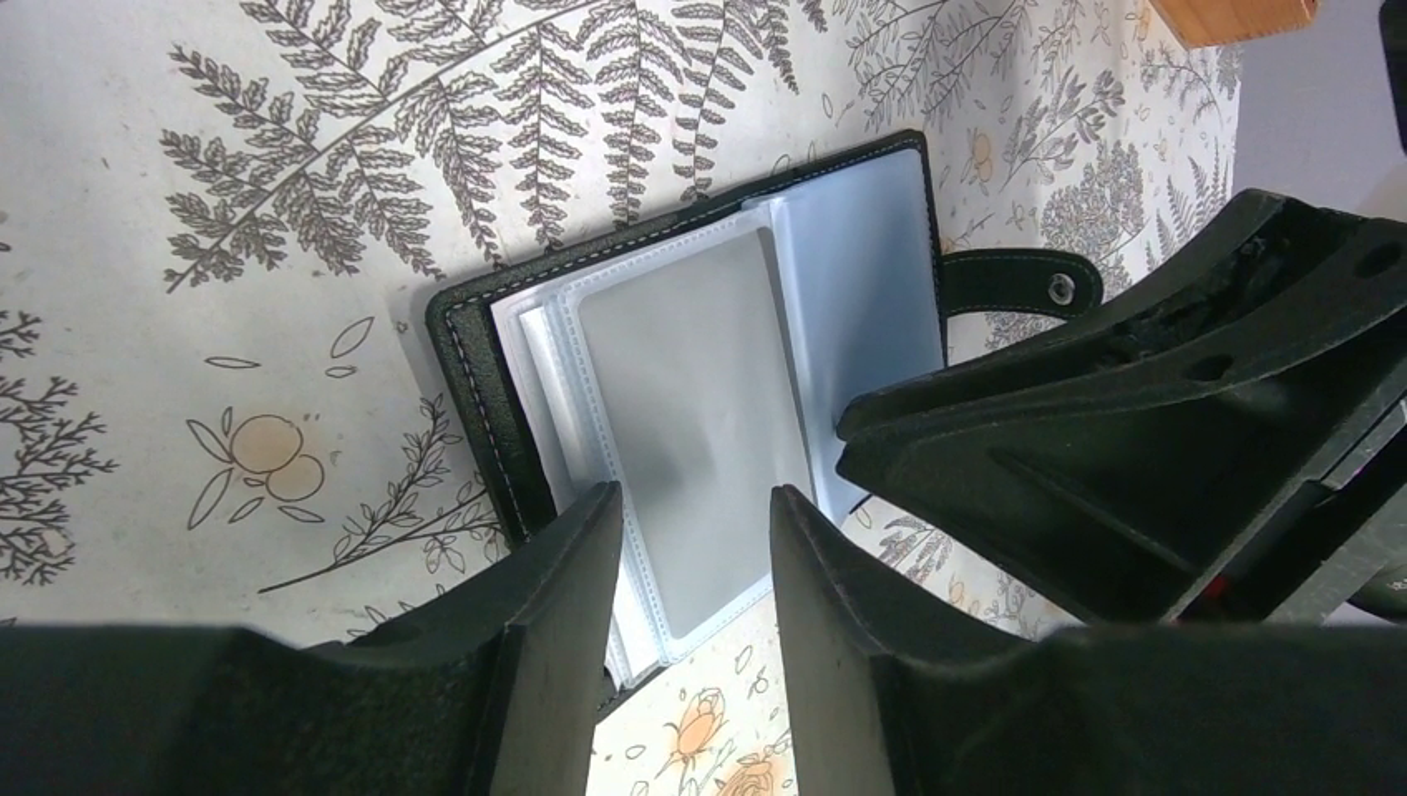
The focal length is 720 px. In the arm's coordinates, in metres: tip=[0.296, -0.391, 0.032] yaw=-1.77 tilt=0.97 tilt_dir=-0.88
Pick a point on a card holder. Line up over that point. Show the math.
Card holder: pixel (661, 355)
Where the gripper would land: (658, 482)
Offset right in the image ≈ 0.002 m
Offset up in the image ≈ 0.028 m
Image right, in the arm's axes = (cos(yaw), sin(yaw)) = (cos(-1.77), sin(-1.77)) = (-0.198, -0.980)
Image up, in the arm's axes = (-sin(yaw), cos(yaw)) = (0.980, -0.198)
Move = offset right × image right + offset up × image up = 0.002 × (-0.198, -0.980) + 0.028 × (0.980, -0.198) = (0.027, -0.008) m
New position = tip + move = (0.296, -0.391) + (0.027, -0.008) = (0.323, -0.399) m
Length of the move = √(0.027² + (-0.008)²) = 0.028 m
Lined up to begin with (within 0.02 m)? 0.028 ≥ 0.02, so no
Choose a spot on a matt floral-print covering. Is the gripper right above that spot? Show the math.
Matt floral-print covering: pixel (286, 158)
Where the gripper would land: (658, 482)
Offset right in the image ≈ -0.066 m
Offset up in the image ≈ 0.062 m
Image right, in the arm's axes = (cos(yaw), sin(yaw)) = (cos(-1.77), sin(-1.77)) = (-0.198, -0.980)
Image up, in the arm's axes = (-sin(yaw), cos(yaw)) = (0.980, -0.198)
Move = offset right × image right + offset up × image up = -0.066 × (-0.198, -0.980) + 0.062 × (0.980, -0.198) = (0.074, 0.052) m
New position = tip + move = (0.296, -0.391) + (0.074, 0.052) = (0.370, -0.339) m
Length of the move = √(0.074² + 0.052²) = 0.090 m
Lined up (within 0.02 m)? 0.090 ≥ 0.02, so no
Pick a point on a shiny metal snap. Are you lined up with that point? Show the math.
Shiny metal snap: pixel (1062, 286)
Where the gripper would land: (658, 482)
Offset right in the image ≈ 0.131 m
Offset up in the image ≈ 0.043 m
Image right, in the arm's axes = (cos(yaw), sin(yaw)) = (cos(-1.77), sin(-1.77)) = (-0.198, -0.980)
Image up, in the arm's axes = (-sin(yaw), cos(yaw)) = (0.980, -0.198)
Move = offset right × image right + offset up × image up = 0.131 × (-0.198, -0.980) + 0.043 × (0.980, -0.198) = (0.016, -0.137) m
New position = tip + move = (0.296, -0.391) + (0.016, -0.137) = (0.312, -0.528) m
Length of the move = √(0.016² + (-0.137)²) = 0.138 m
Lined up (within 0.02 m)? 0.138 ≥ 0.02, so no
